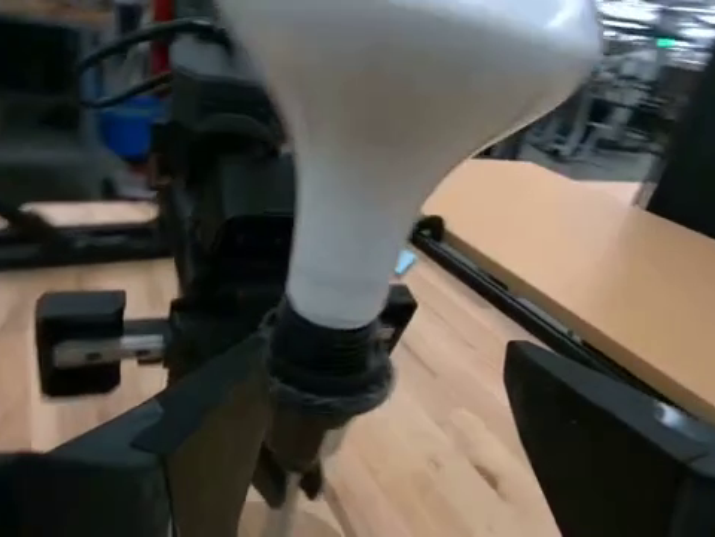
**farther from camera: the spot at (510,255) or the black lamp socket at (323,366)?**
spot at (510,255)

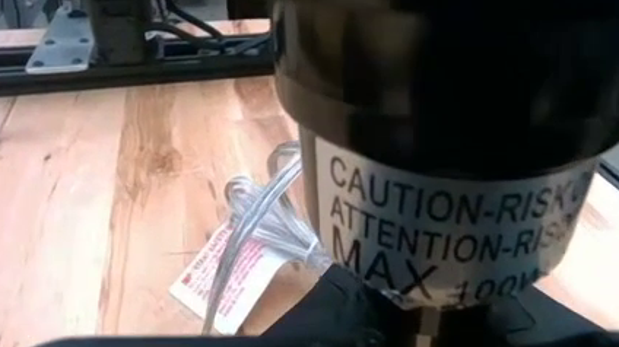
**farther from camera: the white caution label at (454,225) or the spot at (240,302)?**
spot at (240,302)

